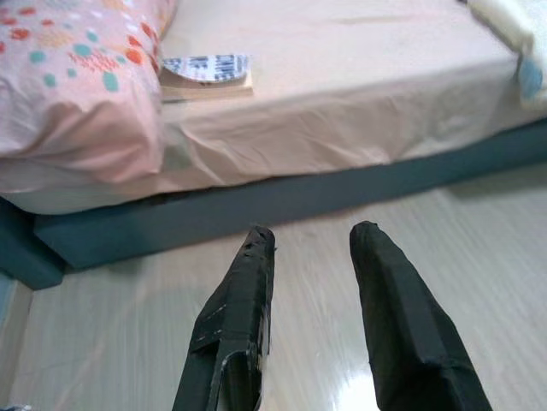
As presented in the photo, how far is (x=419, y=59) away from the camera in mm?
725

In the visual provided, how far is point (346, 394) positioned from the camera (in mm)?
693

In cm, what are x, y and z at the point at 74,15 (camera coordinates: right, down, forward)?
(-35.4, -33.2, 60.8)

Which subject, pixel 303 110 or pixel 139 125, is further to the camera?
pixel 303 110

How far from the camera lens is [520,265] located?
874 millimetres

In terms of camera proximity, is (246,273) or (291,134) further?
(291,134)

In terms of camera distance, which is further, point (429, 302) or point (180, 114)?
point (180, 114)

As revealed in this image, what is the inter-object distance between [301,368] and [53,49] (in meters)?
0.74

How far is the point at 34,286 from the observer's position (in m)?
0.85

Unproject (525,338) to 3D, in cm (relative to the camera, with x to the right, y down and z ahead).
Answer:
(54.2, 29.0, 76.3)

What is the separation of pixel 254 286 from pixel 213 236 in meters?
0.86

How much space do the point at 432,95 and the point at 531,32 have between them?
0.782ft

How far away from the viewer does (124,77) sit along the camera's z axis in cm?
56.0

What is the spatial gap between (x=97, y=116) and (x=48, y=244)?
1.309 ft

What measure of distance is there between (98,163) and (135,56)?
19.3cm

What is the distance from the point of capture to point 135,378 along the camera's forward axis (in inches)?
28.58

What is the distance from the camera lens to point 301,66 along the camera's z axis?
0.71 metres

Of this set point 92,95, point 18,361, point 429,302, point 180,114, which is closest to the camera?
point 429,302

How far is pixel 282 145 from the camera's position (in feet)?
2.33

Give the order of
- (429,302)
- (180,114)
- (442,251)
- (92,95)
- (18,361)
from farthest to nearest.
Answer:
(442,251), (18,361), (180,114), (92,95), (429,302)

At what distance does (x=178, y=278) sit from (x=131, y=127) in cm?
43.7

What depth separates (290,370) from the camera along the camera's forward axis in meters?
0.72

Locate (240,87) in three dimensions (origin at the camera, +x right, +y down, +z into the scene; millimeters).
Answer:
(-69, -223, 661)
